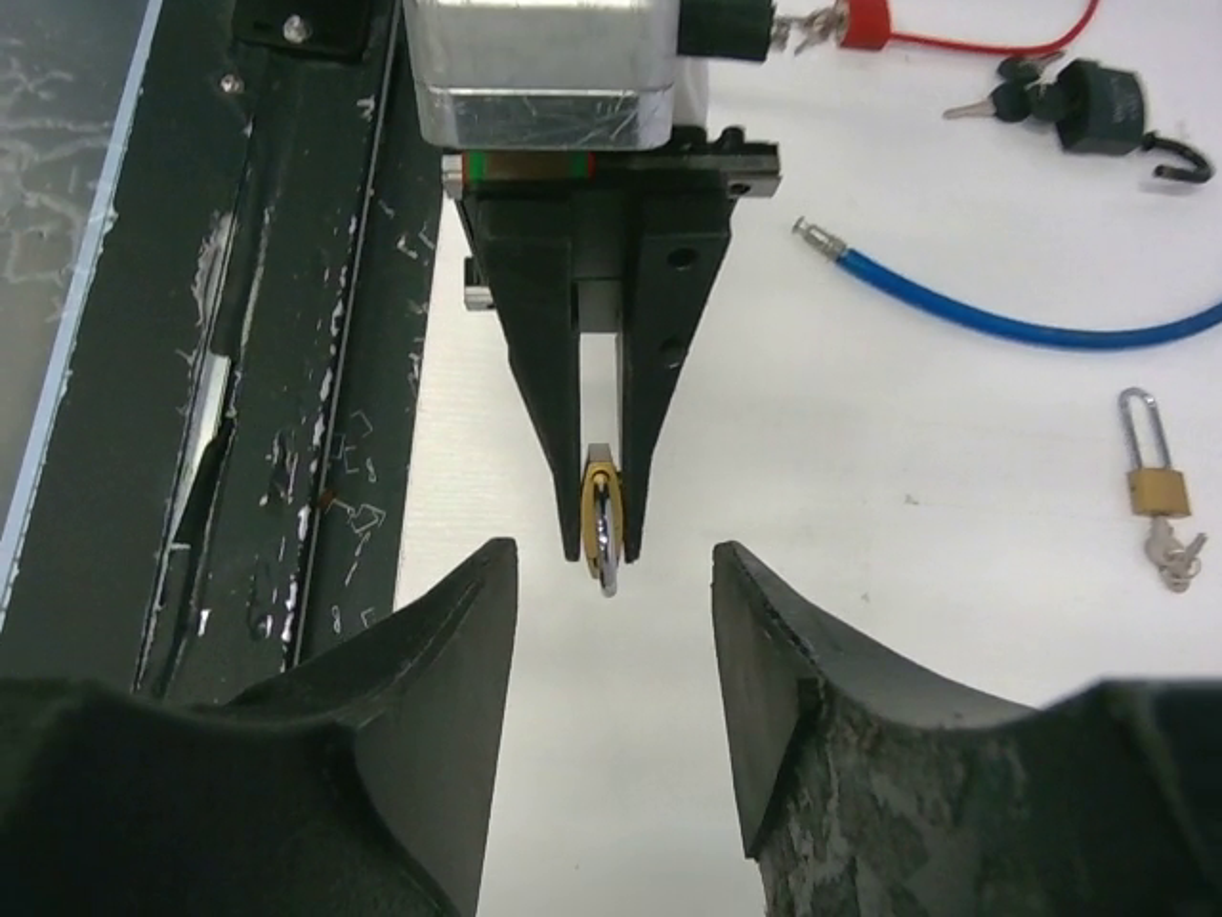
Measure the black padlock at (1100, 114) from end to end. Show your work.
Real size: about 5.4 cm
Edges: (1100, 65), (1100, 153)
Size in the image = 153 - 65 = 88 px
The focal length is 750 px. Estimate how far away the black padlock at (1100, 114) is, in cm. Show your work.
Distance from the camera = focal length * real size / size in the image = 750 * 5.4 / 88 = 46.0 cm
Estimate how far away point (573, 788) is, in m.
0.34
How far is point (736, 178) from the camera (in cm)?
17.4
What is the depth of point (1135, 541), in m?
0.42
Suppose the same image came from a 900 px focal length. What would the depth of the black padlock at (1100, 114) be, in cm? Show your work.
Distance from the camera = focal length * real size / size in the image = 900 * 5.4 / 88 = 55.2 cm
